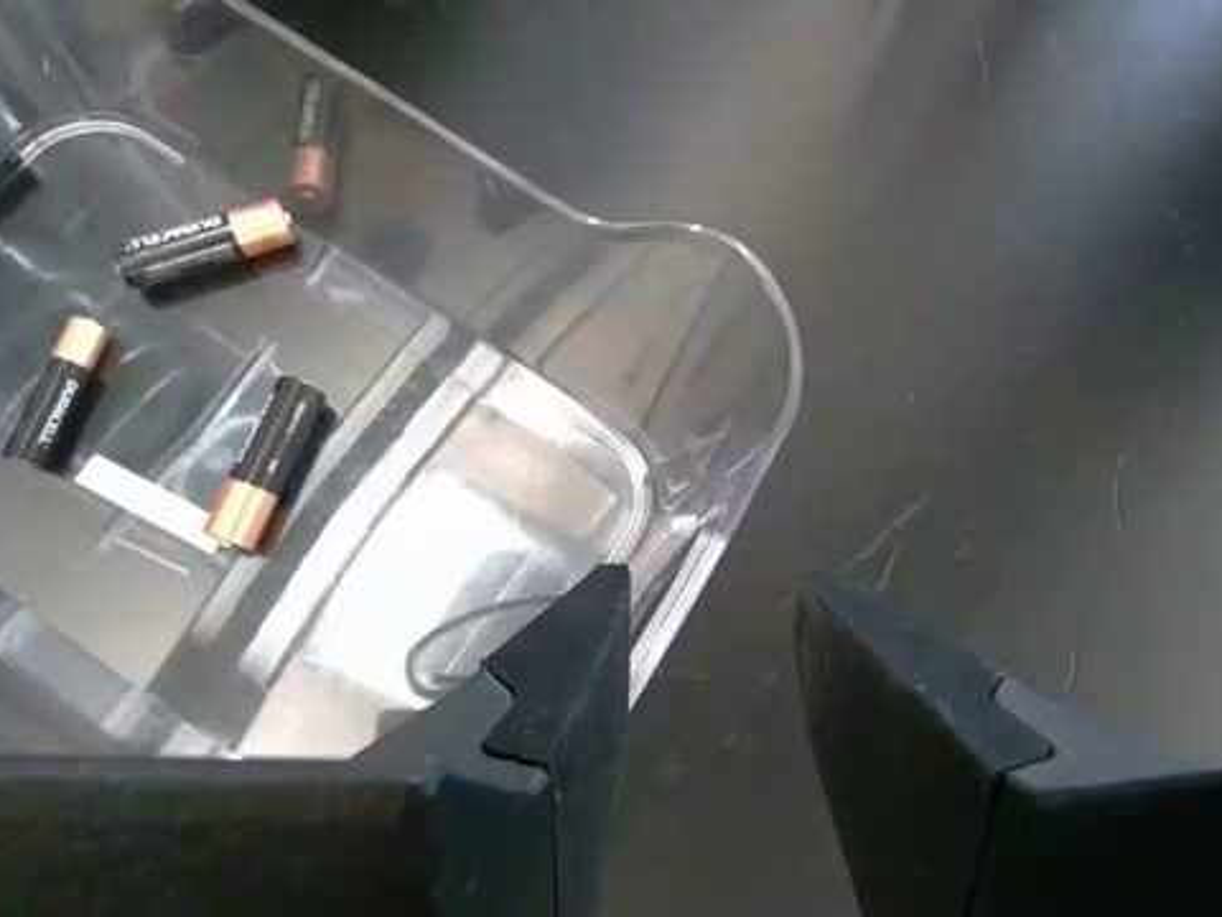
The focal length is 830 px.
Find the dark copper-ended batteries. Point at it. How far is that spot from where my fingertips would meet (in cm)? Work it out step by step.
Where the fingertips would meet: pixel (712, 610), depth ≈ 11.0 cm
Dark copper-ended batteries: pixel (271, 459), depth ≈ 22.7 cm
Ahead = object depth - fingertip depth = 22.7 - 11.0 = 11.7 cm
Right of the fingertips ≈ -11.1 cm
Down from the fingertips ≈ -2.1 cm
Total distance = sqrt(ahead^2 + right^2 + down^2) = sqrt(11.7^2 + (-11.1)^2 + (-2.1)^2) = 16.3 cm
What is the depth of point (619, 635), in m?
0.088
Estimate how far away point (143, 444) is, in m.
0.235
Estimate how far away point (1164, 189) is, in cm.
30.0
